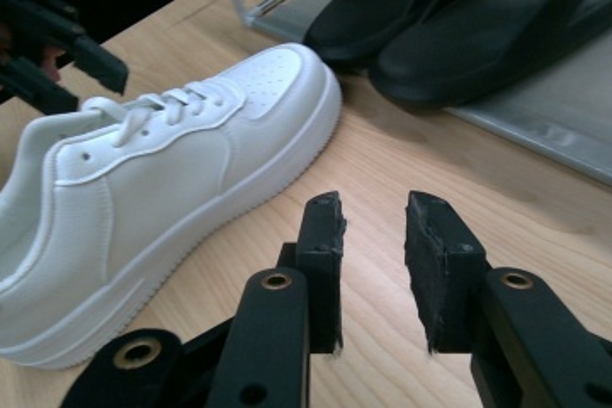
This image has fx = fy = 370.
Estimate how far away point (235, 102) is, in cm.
23.0
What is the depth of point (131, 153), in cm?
19.3
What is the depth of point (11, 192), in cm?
21.4
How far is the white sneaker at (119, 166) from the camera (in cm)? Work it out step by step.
True size: about 10.3 cm
Edge pixels: (74, 114), (191, 249)
Apparent size = sqrt((191 - 74)^2 + (249 - 114)^2) = 179 px
Distance from the camera = focal length * true size / apparent size = 370 * 10.3 / 179 = 21.3 cm
